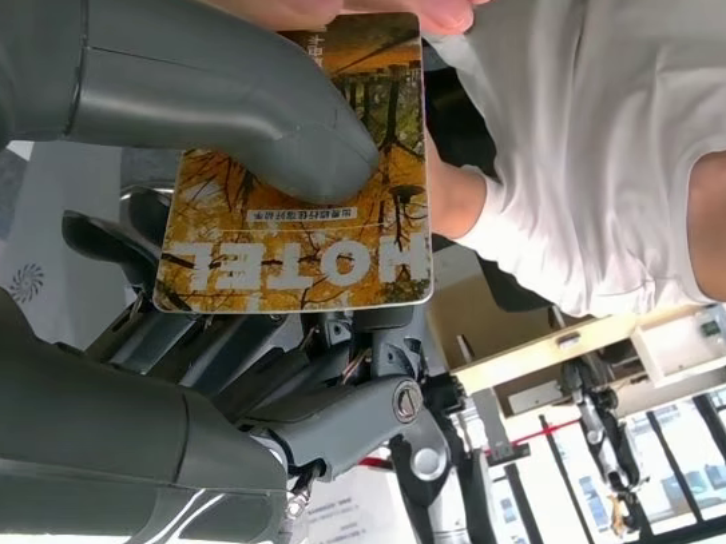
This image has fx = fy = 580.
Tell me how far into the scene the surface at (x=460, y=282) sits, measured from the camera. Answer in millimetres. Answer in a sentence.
From where the picture was taken, the surface at (x=460, y=282) is about 2846 millimetres away.
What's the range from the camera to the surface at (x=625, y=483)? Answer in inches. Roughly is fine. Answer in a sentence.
In camera coordinates, the surface at (x=625, y=483) has a depth of 129 inches.
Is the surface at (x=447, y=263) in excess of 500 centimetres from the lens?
Nope
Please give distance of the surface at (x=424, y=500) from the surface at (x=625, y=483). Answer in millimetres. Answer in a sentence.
The segment joining the surface at (x=424, y=500) and the surface at (x=625, y=483) has a length of 2289 millimetres.
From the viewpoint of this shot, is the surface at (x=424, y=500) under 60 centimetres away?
Nope
